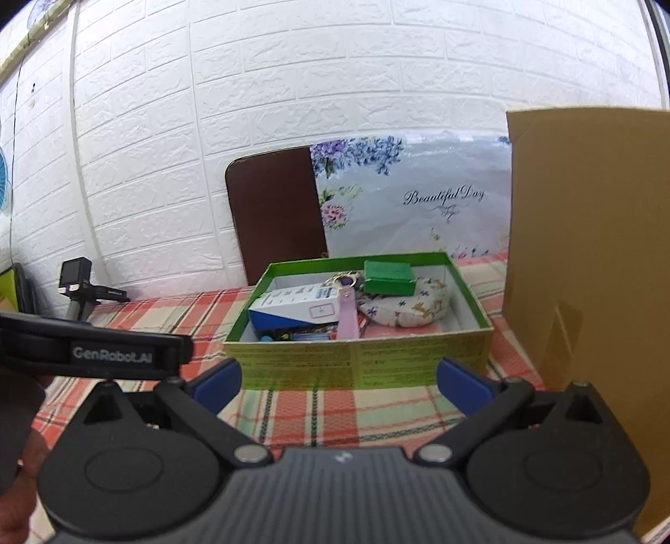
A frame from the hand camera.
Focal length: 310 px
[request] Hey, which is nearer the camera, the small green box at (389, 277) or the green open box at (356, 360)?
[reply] The green open box is the nearer one.
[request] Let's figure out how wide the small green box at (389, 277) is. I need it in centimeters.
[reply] It measures about 6.0 centimeters.
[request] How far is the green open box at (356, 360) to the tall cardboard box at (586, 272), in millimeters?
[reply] Roughly 226 millimeters.
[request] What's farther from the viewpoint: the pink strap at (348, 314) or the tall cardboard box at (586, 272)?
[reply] The pink strap is deeper.
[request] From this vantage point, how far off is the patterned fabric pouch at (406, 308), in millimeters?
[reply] About 337 millimeters from the camera.
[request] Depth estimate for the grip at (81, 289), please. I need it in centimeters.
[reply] The grip at (81, 289) sits about 46.6 centimeters away.
